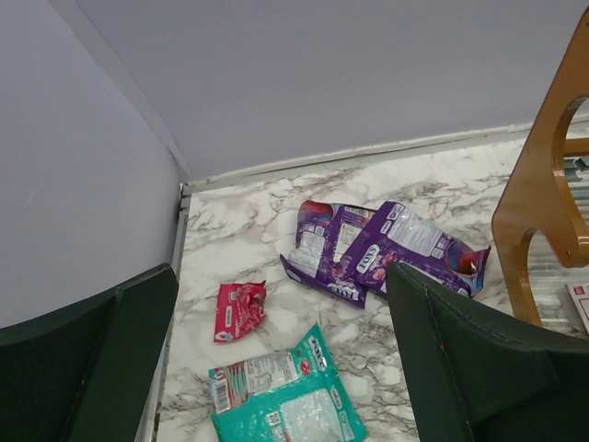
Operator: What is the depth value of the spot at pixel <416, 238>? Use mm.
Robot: about 490mm
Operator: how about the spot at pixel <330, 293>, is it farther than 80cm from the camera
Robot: nope
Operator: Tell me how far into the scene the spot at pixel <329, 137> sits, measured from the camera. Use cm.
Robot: about 63.2cm
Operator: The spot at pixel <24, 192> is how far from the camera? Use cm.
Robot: about 34.3cm
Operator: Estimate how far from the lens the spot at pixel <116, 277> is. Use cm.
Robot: about 46.4cm
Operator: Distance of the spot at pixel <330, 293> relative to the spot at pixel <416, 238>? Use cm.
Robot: about 13.9cm
